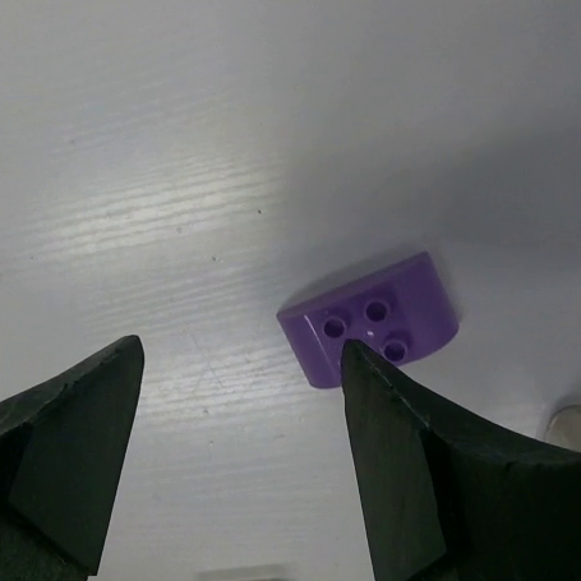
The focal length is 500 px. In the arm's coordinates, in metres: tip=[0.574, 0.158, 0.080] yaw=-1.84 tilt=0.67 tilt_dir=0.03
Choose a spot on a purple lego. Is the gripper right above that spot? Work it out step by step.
Purple lego: at (396, 309)
Where the gripper would land: (278, 301)
Error right in the image ≈ 0.046 m
Error up in the image ≈ 0.004 m
Image right, in the arm's axes = (cos(yaw), sin(yaw)) = (cos(-1.84), sin(-1.84)) = (-0.266, -0.964)
Image up, in the arm's axes = (-sin(yaw), cos(yaw)) = (0.964, -0.266)
Move = error right · image right + error up · image up = 0.046 · (-0.266, -0.964) + 0.004 · (0.964, -0.266) = (-0.008, -0.045) m
Goal = tip + move = (0.574, 0.158) + (-0.008, -0.045) = (0.566, 0.113) m
Length of the move = √((-0.008)² + (-0.045)²) = 0.046 m
Lined up (within 0.02 m)? 0.046 ≥ 0.02, so no
